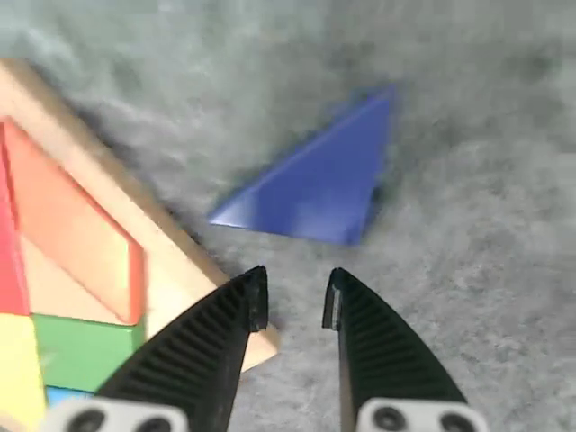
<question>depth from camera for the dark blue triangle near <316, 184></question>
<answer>4.7 inches</answer>
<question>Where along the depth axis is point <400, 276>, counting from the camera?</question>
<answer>5.5 inches</answer>
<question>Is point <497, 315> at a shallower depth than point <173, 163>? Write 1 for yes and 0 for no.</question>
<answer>0</answer>
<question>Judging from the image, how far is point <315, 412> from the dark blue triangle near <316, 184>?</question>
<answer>4.3 inches</answer>
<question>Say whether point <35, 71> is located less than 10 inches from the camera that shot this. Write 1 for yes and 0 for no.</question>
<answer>1</answer>
